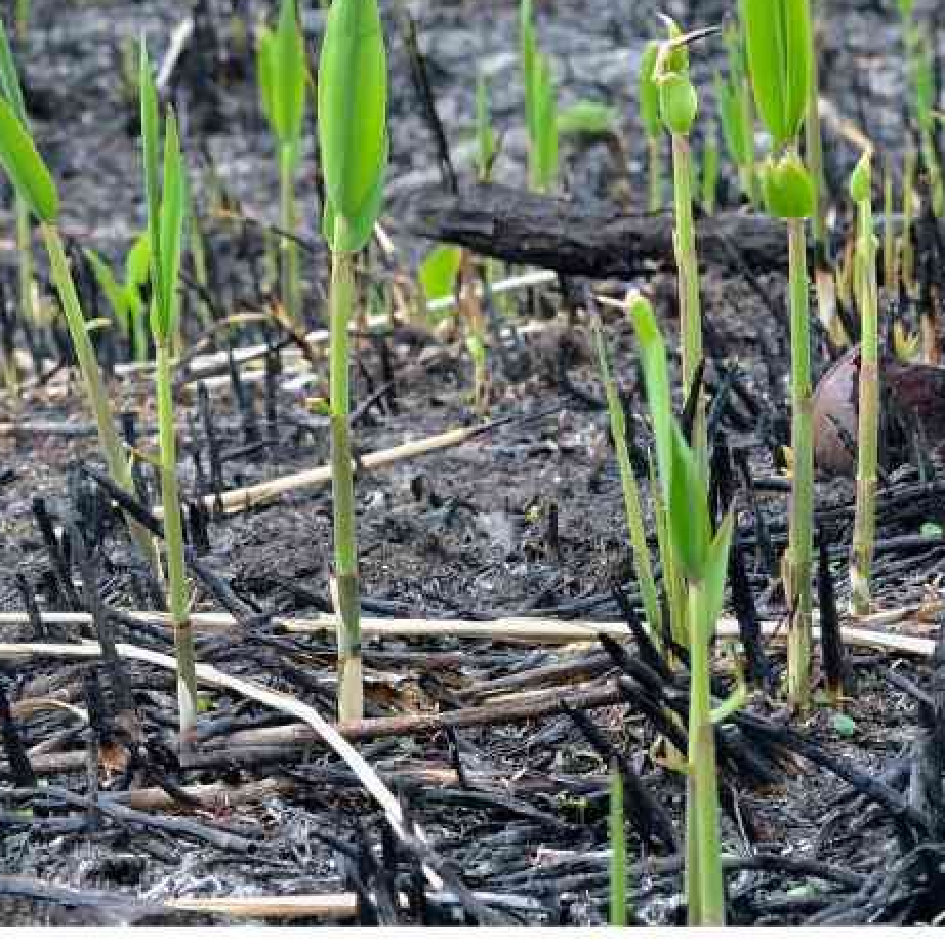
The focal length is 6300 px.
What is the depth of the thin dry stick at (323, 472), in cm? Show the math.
Edge pixels: (200, 508), (495, 426)
Physical size ≈ 11.4 cm
Size in pixels = √((495 - 200)² + (508 - 426)²) = 306 px
Distance from the camera = focal length · physical size / size in pixels = 6300 · 11.4 / 306 = 234.7 cm
